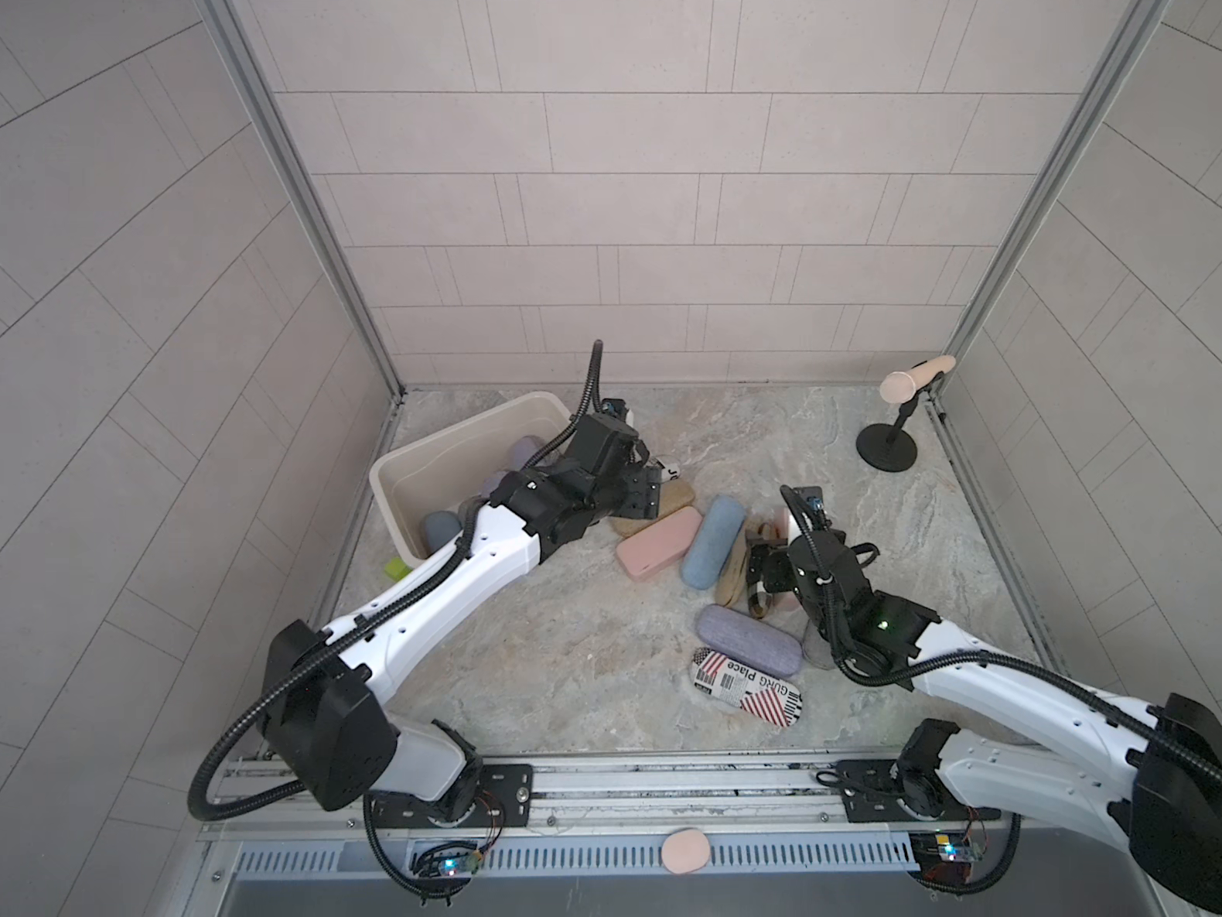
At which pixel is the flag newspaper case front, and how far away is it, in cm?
(771, 699), 79.2 cm
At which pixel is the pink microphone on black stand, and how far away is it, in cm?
(892, 449), 110.2 cm
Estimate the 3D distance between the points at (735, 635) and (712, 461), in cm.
35.5
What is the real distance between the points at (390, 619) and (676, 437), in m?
0.760
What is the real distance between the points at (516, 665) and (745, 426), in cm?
61.8
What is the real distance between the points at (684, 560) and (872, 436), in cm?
48.4
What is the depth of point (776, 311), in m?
1.130
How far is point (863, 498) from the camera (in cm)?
104.7
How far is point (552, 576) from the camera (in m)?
0.943
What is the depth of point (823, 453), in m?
1.118
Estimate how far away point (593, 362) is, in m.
0.597
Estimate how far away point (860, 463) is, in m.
1.099
